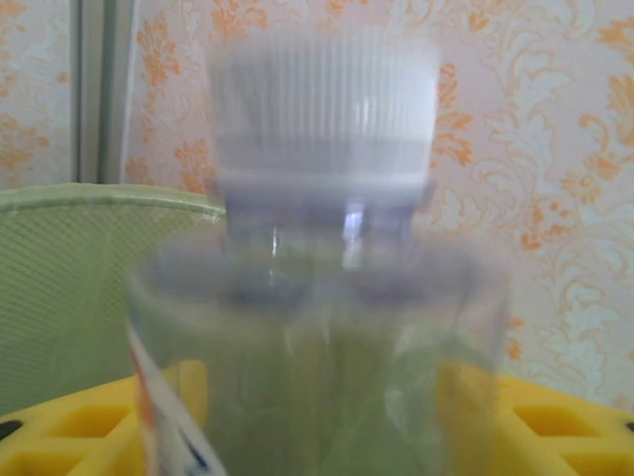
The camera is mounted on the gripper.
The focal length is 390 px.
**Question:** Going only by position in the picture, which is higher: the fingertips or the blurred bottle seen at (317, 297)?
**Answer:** The blurred bottle seen at (317, 297).

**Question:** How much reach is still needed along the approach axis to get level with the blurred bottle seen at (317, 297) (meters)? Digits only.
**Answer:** 0.078

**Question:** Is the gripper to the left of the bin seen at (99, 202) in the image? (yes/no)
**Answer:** No.

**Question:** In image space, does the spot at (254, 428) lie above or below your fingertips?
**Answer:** Below.

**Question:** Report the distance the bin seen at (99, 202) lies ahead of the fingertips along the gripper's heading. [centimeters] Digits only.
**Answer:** 7.9

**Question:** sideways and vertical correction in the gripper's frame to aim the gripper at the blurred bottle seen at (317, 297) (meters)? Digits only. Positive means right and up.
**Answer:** [-0.002, -0.031]

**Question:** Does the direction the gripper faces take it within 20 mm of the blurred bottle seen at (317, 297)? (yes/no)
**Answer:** No.

